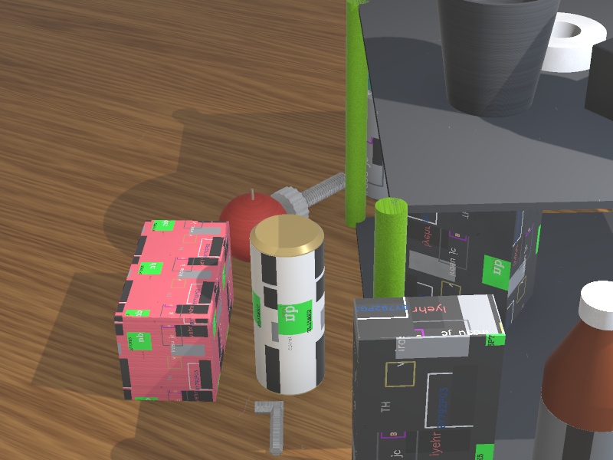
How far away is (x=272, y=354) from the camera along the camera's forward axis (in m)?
0.822

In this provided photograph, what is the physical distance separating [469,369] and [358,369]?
6.2 centimetres

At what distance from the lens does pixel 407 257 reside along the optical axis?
2.988 feet

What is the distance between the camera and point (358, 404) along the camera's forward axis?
64.0cm

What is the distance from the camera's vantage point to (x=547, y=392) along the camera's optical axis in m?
0.660

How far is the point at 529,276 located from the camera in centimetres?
91.6

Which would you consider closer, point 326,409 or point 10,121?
point 326,409

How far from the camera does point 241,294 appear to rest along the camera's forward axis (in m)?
0.957

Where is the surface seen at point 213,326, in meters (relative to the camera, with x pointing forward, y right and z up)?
(0.821, -0.068, -0.071)

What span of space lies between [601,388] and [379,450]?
0.438 ft

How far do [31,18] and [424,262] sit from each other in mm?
816

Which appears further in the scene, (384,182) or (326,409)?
(384,182)

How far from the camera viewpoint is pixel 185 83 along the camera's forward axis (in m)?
1.318

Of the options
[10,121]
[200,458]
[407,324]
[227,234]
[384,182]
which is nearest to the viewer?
[407,324]

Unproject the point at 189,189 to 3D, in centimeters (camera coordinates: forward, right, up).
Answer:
(110.8, -11.6, 4.0)

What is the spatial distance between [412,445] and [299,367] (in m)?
0.183

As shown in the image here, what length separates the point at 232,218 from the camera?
3.171 feet
